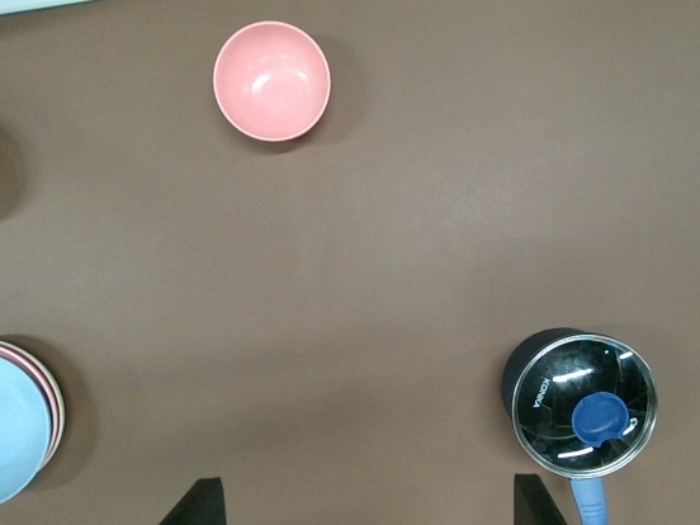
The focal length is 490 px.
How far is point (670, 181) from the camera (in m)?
0.634
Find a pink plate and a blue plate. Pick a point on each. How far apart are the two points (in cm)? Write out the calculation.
Pink plate: pixel (270, 70), depth ≈ 61.1 cm
Blue plate: pixel (20, 406), depth ≈ 61.4 cm
Gap in the image plane ≈ 52.8 cm
Depth gap = 61.4 − 61.1 = 0.3 cm
Straight-line distance = √(gap in the image plane² + depth gap²) = √(52.8² + 0.3²) = 52.8 cm
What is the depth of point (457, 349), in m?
0.654
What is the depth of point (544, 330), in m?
0.653
